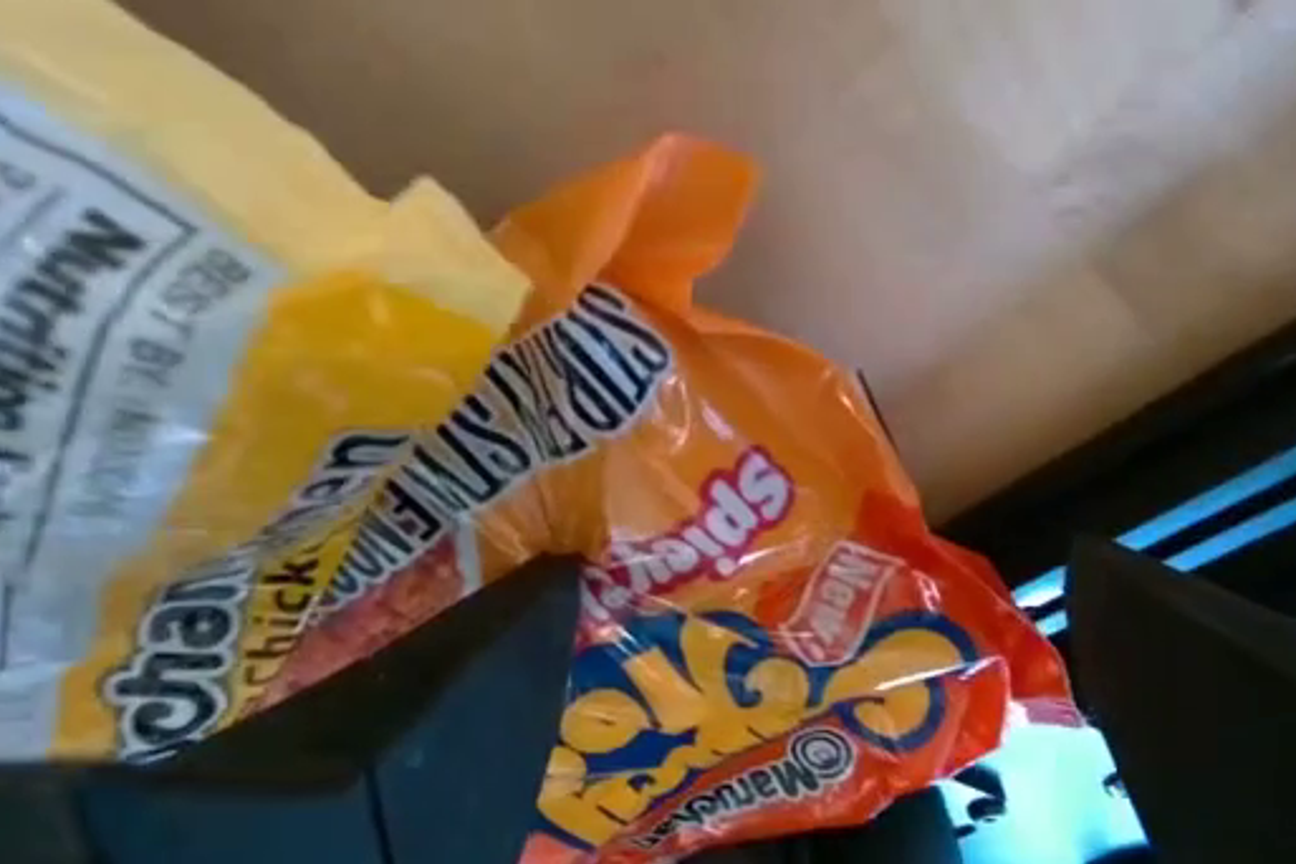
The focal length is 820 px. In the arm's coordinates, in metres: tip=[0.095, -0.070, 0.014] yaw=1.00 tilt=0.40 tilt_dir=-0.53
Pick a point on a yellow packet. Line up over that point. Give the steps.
Yellow packet: at (155, 430)
Spot straight below the gripper: (807, 595)
Gap right in the image ≈ -0.058 m
Gap up in the image ≈ 0.045 m
Image right, in the arm's axes = (cos(yaw), sin(yaw)) = (cos(1.00), sin(1.00)) = (0.540, 0.841)
Image up, in the arm's axes = (-sin(yaw), cos(yaw)) = (-0.841, 0.540)
Move = gap right × image right + gap up × image up = -0.058 × (0.540, 0.841) + 0.045 × (-0.841, 0.540) = (-0.069, -0.024) m
Goal = tip + move = (0.095, -0.070) + (-0.069, -0.024) = (0.026, -0.094) m
Distance to move = √((-0.069)² + (-0.024)²) = 0.073 m
Lined up already (within 0.02 m)? 0.073 ≥ 0.02, so no
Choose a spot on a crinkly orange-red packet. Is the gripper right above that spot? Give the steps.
Crinkly orange-red packet: at (759, 635)
Spot straight below the gripper: (807, 595)
Gap right in the image ≈ -0.007 m
Gap up in the image ≈ 0.004 m
Image right, in the arm's axes = (cos(yaw), sin(yaw)) = (cos(1.00), sin(1.00)) = (0.540, 0.841)
Image up, in the arm's axes = (-sin(yaw), cos(yaw)) = (-0.841, 0.540)
Move = gap right × image right + gap up × image up = -0.007 × (0.540, 0.841) + 0.004 × (-0.841, 0.540) = (-0.007, -0.004) m
Goal = tip + move = (0.095, -0.070) + (-0.007, -0.004) = (0.088, -0.074) m
Distance to move = √((-0.007)² + (-0.004)²) = 0.008 m
Lined up (within 0.02 m)? 0.008 < 0.02, so yes
